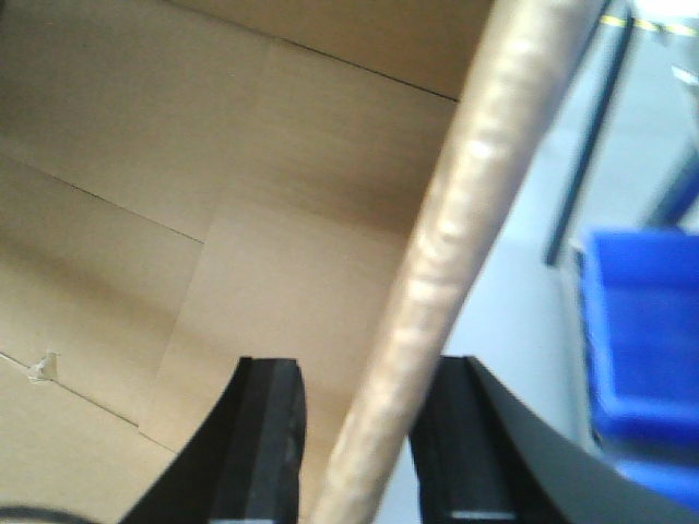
- Distance of the corrugated cardboard box at x=273, y=250 relative to point x=308, y=374, in centimetres? Don't use digits.
- Eight centimetres.
- Report the depth value at the corrugated cardboard box at x=273, y=250. Report lengths in centimetres. Don't use digits.
- Thirty-two centimetres.
- Of point x=331, y=116 and point x=525, y=486, which one is farther from the camera?
- Point x=331, y=116.
